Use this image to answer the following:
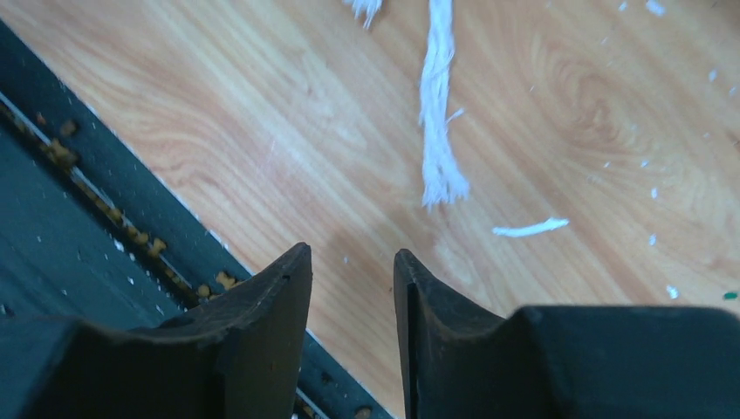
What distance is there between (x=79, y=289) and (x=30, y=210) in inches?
1.76

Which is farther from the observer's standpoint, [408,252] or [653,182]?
[653,182]

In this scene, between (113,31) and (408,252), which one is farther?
(113,31)

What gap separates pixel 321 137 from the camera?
0.562 feet

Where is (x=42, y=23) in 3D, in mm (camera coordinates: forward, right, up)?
(172, -150, 85)

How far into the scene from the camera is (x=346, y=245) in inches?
6.91

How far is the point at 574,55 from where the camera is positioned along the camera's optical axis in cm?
16.2

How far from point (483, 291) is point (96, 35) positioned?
21.6cm

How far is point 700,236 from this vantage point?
0.167 m

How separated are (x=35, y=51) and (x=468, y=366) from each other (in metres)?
0.230

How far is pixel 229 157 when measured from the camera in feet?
0.572

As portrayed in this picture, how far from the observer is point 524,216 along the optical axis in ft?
0.558

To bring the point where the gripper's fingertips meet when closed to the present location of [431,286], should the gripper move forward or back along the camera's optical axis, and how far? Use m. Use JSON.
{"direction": "back", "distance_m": 0.051}

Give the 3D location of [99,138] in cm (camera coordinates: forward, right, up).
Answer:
(19.6, -14.1, 3.6)

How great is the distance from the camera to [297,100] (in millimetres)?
170

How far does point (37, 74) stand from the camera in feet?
0.630

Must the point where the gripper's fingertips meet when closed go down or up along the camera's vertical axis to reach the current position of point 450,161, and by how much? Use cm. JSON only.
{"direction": "up", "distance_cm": 3.9}

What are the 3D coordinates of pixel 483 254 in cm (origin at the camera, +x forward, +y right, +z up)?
(17.3, 5.4, -2.2)

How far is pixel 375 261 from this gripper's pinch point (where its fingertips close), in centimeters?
2.9

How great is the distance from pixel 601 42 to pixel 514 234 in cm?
9.1

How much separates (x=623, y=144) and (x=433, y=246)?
0.313 ft

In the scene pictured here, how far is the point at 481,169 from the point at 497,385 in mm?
136

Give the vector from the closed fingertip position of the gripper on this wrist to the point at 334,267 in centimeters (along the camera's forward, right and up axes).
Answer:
(2.8, -0.9, -1.0)

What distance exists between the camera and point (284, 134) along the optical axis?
0.564 ft

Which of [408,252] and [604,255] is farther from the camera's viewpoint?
[604,255]
